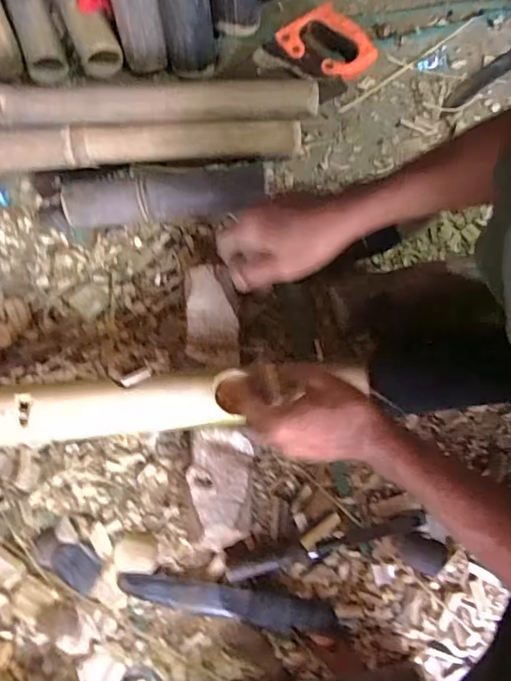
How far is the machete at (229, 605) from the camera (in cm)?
60.5
